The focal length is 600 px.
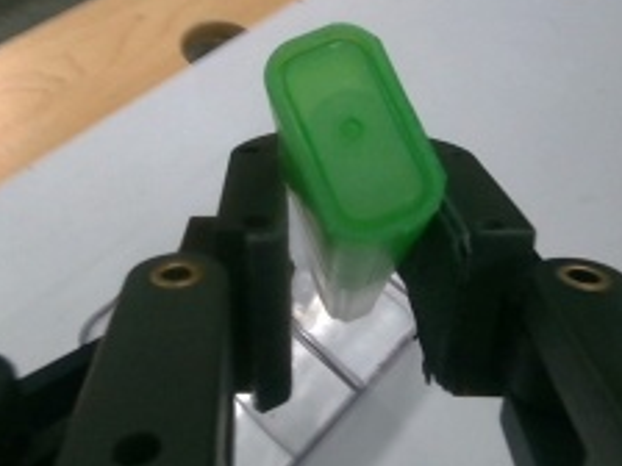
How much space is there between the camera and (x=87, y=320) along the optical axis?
253 millimetres

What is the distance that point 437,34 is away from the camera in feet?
1.277

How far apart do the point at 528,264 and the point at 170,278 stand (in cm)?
5.0

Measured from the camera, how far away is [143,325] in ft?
0.230

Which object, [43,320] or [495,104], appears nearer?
[43,320]

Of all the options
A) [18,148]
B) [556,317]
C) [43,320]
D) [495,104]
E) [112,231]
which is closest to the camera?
[556,317]

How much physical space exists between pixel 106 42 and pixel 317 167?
1.062 ft

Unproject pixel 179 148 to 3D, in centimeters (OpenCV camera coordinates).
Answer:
(-6.7, -4.3, 30.9)

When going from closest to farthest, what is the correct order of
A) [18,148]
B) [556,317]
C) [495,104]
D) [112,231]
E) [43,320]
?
[556,317] < [43,320] < [112,231] < [18,148] < [495,104]

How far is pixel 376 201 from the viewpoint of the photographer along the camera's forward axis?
0.283ft

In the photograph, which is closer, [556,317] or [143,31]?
[556,317]

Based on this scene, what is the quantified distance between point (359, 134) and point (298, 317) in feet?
0.608

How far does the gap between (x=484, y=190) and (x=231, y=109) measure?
9.88 inches

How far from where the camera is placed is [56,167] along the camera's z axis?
0.291 m

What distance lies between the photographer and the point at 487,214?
0.288 feet

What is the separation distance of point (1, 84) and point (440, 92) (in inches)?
9.89

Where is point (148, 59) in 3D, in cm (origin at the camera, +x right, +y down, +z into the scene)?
(-9.8, -10.5, 36.5)

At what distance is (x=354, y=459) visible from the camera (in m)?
0.238

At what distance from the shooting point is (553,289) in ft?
0.251

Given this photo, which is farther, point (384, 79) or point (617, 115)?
point (617, 115)

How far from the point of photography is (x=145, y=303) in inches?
2.92

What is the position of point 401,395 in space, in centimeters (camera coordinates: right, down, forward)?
(3.8, 6.9, 25.5)
